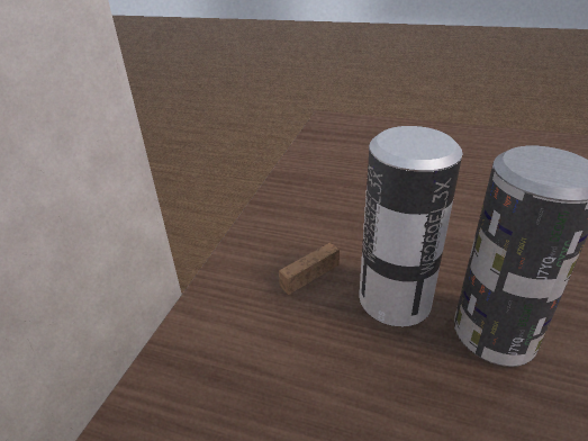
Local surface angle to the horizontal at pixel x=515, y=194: 89°
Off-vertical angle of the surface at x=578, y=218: 0°
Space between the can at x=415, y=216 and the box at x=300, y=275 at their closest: 0.029 m
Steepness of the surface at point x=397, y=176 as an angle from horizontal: 90°
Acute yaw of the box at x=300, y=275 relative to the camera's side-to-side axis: 37°
